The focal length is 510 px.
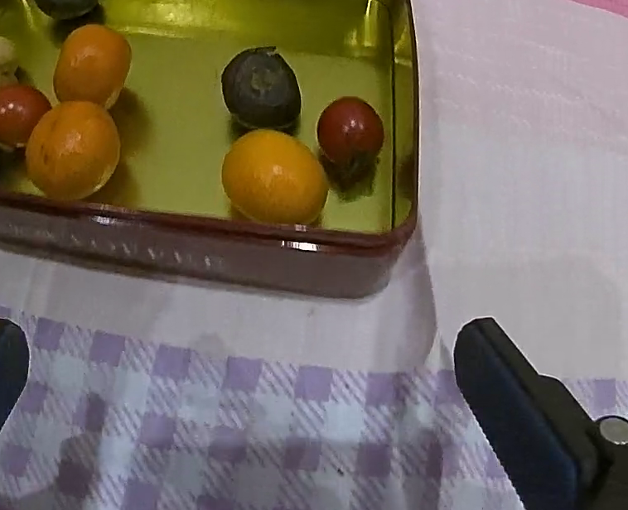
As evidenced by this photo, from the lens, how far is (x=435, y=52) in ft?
0.82

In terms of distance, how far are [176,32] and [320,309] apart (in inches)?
6.48

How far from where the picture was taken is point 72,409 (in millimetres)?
169

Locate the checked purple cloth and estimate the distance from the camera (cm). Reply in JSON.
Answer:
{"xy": [244, 483], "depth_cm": 16.5}

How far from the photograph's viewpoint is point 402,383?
0.18 m

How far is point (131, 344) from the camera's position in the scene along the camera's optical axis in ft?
0.59

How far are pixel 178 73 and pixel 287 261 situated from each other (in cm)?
12.8

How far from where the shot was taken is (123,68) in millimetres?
198

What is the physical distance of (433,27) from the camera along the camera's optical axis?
0.26m

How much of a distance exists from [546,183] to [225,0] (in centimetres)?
19.6

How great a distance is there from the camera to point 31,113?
0.19 meters

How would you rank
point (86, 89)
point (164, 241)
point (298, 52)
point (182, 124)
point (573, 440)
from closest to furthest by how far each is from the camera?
point (573, 440), point (164, 241), point (86, 89), point (182, 124), point (298, 52)

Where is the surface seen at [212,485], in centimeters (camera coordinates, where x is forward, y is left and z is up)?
(16.4, 3.2, -8.2)

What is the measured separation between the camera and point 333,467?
0.17m

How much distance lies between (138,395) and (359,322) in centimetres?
8.6

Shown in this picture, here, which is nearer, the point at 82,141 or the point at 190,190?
the point at 82,141

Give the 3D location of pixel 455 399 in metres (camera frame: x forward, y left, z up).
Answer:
(0.172, -0.051, -0.052)

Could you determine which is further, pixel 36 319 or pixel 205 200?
pixel 205 200

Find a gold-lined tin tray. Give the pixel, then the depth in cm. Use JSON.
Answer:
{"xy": [161, 255], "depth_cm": 17.5}
